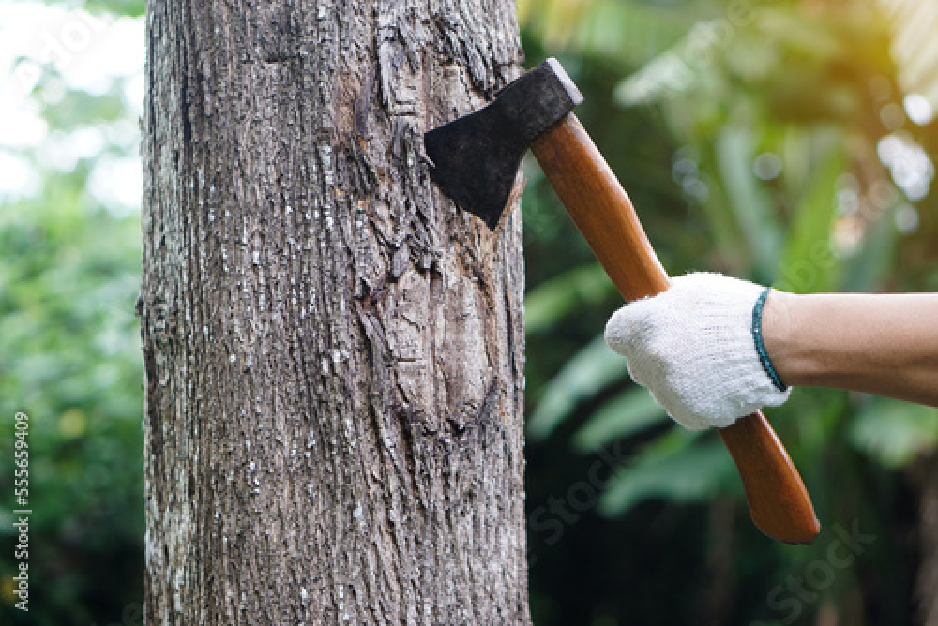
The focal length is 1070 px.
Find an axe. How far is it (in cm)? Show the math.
Pixel: (608, 235)
Edges: (492, 104), (818, 531)
Apparent size = √((818 − 492)² + (531 − 104)²) = 537 px
True size ≈ 38.1 cm
Distance = focal length × true size ÷ apparent size = 1070 × 38.1 ÷ 537 = 75.9 cm
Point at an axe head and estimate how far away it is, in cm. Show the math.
Pixel: (498, 139)
Edges: (447, 193), (561, 68)
Apparent size = √((561 − 447)² + (193 − 68)²) = 169 px
True size ≈ 11.7 cm
Distance = focal length × true size ÷ apparent size = 1070 × 11.7 ÷ 169 = 74.1 cm
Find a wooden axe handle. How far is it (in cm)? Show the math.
Pixel: (651, 278)
Edges: (550, 128), (809, 540)
Apparent size = √((809 − 550)² + (540 − 128)²) = 487 px
True size ≈ 35.1 cm
Distance = focal length × true size ÷ apparent size = 1070 × 35.1 ÷ 487 = 77.1 cm
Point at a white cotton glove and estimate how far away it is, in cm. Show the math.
Pixel: (698, 349)
Edges: (633, 302), (777, 405)
Apparent size = √((777 − 633)² + (405 − 302)²) = 177 px
True size ≈ 12.4 cm
Distance = focal length × true size ÷ apparent size = 1070 × 12.4 ÷ 177 = 75.0 cm
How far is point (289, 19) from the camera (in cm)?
71.0
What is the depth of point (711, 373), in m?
0.739
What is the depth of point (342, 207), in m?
0.707
